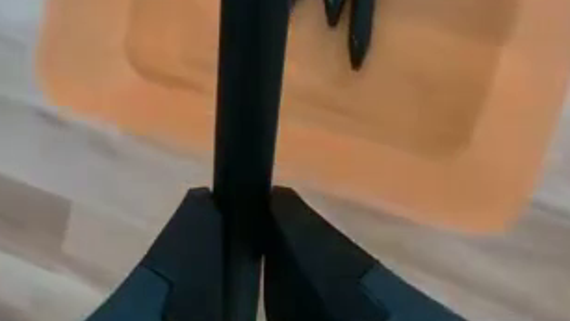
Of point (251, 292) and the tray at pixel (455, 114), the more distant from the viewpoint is the tray at pixel (455, 114).
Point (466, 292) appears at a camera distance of 29.7 centimetres.
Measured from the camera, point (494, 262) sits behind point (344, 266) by 21.3 centimetres.
